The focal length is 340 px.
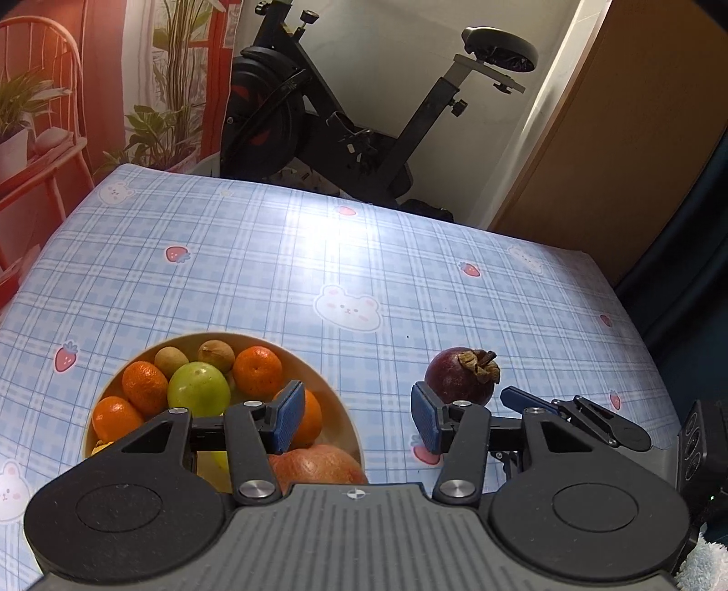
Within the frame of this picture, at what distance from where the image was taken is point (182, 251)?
32.0 cm

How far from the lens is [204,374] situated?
0.648ft

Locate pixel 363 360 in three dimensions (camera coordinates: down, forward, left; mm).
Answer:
(46, 294, -7)

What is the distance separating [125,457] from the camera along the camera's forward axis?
0.206 ft

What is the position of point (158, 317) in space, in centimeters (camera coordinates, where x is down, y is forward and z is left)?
(0.8, 26.5, 17.5)

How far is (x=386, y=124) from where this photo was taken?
3.748 feet

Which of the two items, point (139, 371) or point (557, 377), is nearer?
point (139, 371)

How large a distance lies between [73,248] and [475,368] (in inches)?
16.79

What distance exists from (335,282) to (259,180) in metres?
0.98

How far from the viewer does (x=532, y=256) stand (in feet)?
1.63

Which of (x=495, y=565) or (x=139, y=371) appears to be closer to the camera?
(x=495, y=565)

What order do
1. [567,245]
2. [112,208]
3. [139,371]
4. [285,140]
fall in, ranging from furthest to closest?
[285,140] → [567,245] → [112,208] → [139,371]

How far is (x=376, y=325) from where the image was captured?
0.32m

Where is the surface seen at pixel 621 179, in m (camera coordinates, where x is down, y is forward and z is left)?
(-0.240, 0.453, -0.494)

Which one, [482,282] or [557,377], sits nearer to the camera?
[557,377]

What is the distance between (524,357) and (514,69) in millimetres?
770

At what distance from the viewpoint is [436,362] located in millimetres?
261

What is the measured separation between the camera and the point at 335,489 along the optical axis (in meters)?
0.06

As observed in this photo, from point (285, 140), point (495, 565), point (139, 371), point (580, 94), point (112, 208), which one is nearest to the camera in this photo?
point (495, 565)

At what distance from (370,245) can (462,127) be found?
3.060 ft

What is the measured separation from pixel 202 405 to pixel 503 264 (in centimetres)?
41.9

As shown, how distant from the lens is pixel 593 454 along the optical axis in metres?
0.06

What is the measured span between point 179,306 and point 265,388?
0.12m
